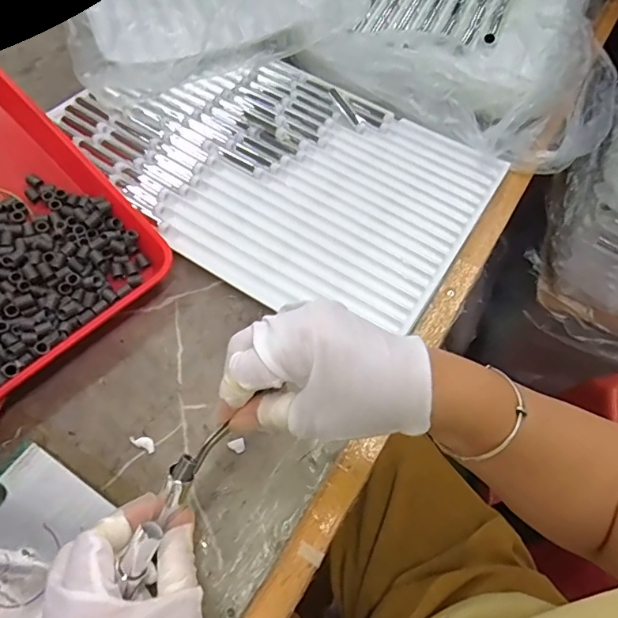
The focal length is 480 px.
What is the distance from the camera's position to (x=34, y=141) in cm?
52.0

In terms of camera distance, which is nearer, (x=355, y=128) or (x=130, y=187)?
(x=130, y=187)

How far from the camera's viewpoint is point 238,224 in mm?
524

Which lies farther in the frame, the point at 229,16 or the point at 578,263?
the point at 578,263

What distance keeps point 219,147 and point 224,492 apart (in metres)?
0.382

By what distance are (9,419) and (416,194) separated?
46.8 cm

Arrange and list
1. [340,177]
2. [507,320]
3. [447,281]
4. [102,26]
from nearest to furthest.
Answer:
[447,281] → [340,177] → [102,26] → [507,320]

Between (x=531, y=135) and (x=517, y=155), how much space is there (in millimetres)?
32

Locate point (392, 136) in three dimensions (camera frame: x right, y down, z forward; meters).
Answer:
(0.105, -0.218, 0.611)

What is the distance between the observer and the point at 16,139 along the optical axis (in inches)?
20.49

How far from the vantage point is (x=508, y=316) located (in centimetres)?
92.0

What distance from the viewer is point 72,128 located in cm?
57.1

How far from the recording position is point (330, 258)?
0.507 metres

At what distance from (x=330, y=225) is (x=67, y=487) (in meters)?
0.345

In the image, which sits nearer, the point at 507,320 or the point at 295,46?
the point at 295,46

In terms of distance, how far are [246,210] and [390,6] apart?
0.408 m

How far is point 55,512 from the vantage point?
342mm

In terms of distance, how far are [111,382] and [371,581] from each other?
333 mm

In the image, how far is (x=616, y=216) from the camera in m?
0.667

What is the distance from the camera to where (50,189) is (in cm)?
50.1

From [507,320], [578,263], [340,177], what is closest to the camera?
[340,177]

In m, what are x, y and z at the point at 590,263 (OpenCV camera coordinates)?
(0.427, -0.069, 0.735)

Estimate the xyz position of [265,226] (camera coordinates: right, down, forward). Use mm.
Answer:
(-47, -89, 525)
